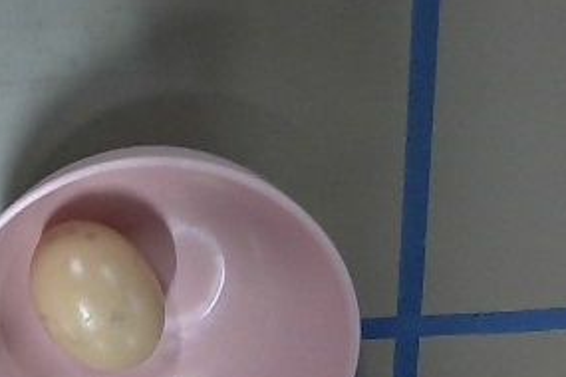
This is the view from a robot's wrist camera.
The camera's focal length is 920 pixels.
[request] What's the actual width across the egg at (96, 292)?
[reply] Approx. 6 cm
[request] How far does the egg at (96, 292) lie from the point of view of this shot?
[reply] Approx. 32 cm
